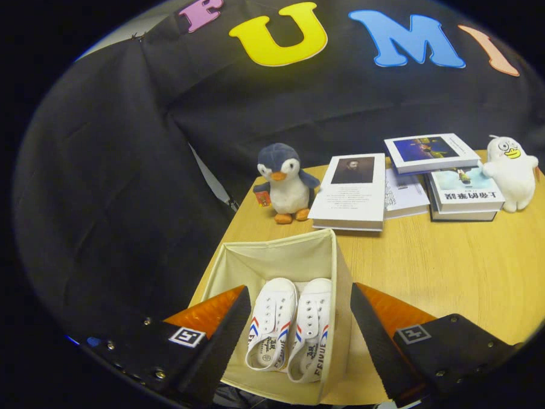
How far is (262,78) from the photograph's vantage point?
23.65 inches

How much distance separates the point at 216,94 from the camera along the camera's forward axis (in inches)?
27.61

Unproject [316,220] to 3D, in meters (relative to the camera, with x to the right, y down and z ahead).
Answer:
(0.097, 0.040, 0.428)

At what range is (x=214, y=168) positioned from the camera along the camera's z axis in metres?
1.03

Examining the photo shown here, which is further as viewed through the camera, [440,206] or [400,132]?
[400,132]

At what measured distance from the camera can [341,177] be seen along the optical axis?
497mm

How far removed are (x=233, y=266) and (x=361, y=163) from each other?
0.45m

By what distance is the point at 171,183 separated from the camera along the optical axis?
2.755ft

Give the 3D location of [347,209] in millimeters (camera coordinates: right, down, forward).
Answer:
(158, 13, 398)

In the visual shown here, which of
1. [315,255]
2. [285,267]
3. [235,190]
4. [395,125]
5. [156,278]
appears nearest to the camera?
[315,255]

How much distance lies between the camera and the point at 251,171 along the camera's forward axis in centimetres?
96.3

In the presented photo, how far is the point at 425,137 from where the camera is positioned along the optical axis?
16.75 inches

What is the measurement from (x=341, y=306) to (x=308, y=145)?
2.300 ft

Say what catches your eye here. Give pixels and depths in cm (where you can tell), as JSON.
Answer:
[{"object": "white plush duck", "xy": [510, 171]}, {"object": "beige fabric storage box", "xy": [270, 258], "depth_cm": 32.4}, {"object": "plush penguin", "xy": [283, 183], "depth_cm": 48.6}, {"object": "white book", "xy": [352, 191], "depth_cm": 43.7}]

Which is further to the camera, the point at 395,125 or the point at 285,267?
the point at 395,125

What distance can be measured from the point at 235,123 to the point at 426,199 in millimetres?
777

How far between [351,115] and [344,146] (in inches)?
5.91

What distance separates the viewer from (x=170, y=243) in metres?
0.81
